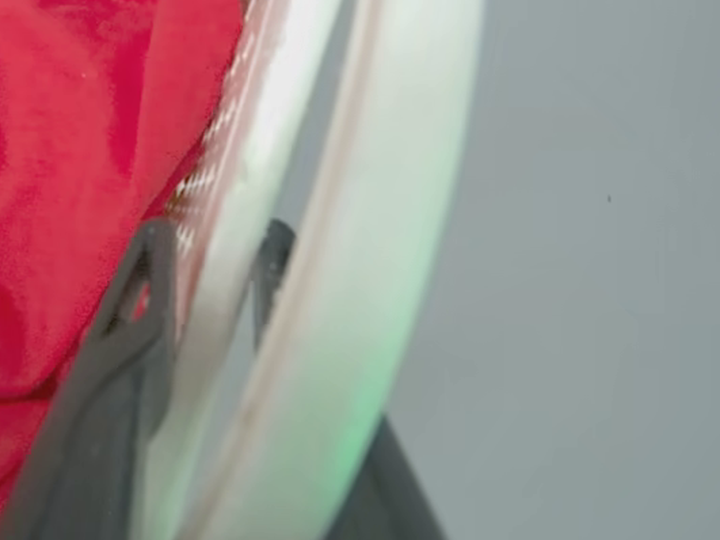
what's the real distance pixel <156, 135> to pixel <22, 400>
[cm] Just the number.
7.7
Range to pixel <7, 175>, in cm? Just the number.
16.5
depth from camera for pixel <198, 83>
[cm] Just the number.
16.3
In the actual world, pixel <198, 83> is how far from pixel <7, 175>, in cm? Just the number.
5.9
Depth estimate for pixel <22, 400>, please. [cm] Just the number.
16.1
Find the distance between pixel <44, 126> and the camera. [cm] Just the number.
16.9
